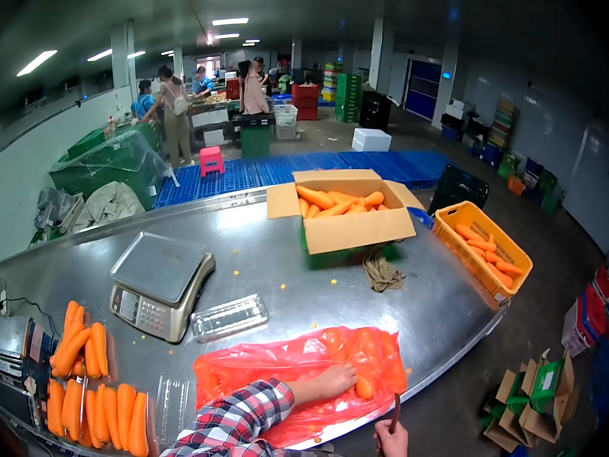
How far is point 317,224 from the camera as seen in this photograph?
32.37 inches

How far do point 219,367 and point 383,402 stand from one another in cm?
42.6

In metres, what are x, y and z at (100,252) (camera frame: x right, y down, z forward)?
(-0.975, 0.116, 0.801)

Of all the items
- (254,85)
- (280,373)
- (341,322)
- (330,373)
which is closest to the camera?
(330,373)

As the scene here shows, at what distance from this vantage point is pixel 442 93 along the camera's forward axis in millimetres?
5257

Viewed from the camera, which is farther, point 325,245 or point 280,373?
point 325,245

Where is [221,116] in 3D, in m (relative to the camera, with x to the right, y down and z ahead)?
(-1.430, -1.937, 3.539)

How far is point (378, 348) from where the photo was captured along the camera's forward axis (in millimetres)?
566

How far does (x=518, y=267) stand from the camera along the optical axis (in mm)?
864

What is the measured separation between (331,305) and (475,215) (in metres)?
1.080

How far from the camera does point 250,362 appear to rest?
1.753 feet

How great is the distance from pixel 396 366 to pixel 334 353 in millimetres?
178

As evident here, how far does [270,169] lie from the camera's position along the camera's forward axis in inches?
109.96

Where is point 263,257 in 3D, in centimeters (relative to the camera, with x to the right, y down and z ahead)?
(-15.7, 11.0, 88.6)

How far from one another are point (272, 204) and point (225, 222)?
0.286 metres

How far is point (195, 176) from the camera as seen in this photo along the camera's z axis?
2.617 meters

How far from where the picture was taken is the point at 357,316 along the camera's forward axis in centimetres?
70.0

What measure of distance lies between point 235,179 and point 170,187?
78.7 cm

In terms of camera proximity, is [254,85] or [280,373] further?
[254,85]

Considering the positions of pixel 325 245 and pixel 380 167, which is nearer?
pixel 325 245

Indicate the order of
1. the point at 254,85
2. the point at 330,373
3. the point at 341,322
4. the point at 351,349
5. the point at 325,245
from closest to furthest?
1. the point at 330,373
2. the point at 351,349
3. the point at 341,322
4. the point at 325,245
5. the point at 254,85

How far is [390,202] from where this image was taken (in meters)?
1.040

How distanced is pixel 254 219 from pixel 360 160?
2.643m
